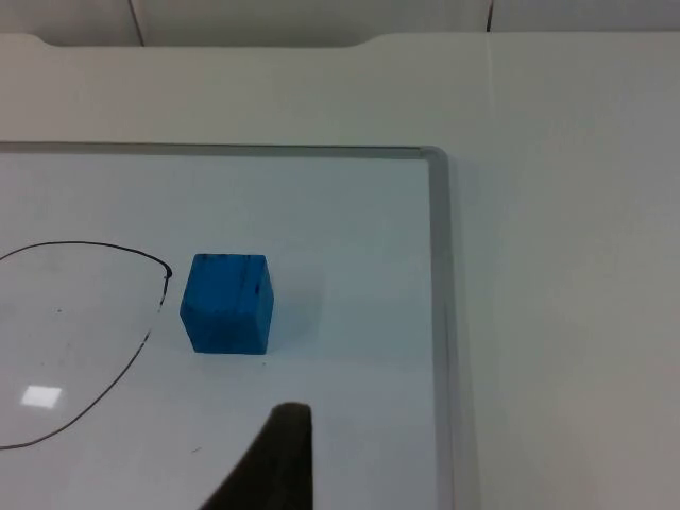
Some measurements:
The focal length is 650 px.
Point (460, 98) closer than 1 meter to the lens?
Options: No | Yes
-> Yes
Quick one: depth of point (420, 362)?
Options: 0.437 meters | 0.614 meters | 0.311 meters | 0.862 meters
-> 0.437 meters
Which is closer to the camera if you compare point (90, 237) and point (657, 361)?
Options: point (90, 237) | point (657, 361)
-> point (657, 361)
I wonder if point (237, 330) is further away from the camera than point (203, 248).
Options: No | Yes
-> No
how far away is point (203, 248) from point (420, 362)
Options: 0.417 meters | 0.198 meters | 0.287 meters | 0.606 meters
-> 0.198 meters
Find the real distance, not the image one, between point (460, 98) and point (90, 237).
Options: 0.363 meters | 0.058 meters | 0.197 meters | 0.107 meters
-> 0.363 meters
